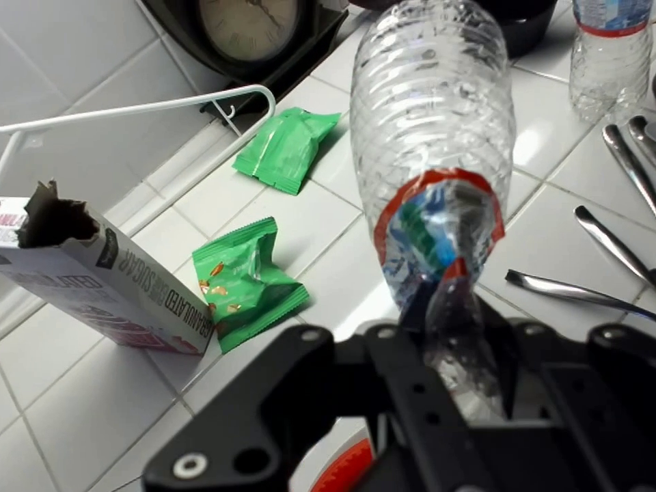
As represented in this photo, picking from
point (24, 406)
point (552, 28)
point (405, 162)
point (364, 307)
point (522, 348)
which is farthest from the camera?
point (552, 28)

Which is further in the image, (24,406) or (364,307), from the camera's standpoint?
(24,406)

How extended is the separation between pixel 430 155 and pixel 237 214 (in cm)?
38.0

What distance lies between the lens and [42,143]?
502 mm

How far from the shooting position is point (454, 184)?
0.148 m

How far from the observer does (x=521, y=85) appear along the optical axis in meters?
0.493

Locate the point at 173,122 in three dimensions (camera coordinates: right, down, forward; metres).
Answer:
(-0.175, -0.140, 0.579)

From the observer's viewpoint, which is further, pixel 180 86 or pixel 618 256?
pixel 180 86

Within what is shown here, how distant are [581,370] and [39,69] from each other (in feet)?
1.721

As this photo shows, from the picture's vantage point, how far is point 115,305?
1.215 feet

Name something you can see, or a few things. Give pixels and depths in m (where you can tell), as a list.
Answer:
- torn-open sugar box (108, 286): 0.344 m
- clear plastic bottle (428, 102)
- tiled wall (89, 48): 0.491 m
- dark clock (247, 27): 0.538 m
- white hanger (143, 108)

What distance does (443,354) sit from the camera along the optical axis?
0.392 ft

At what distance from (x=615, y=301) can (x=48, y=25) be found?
0.519 meters

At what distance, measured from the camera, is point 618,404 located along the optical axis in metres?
0.087

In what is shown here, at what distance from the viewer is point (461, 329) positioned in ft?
0.454

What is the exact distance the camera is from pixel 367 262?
43.0 cm

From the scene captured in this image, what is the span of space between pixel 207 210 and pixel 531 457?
47.9 cm

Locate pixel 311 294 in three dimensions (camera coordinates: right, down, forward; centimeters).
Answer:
(-1.3, 4.1, 43.0)
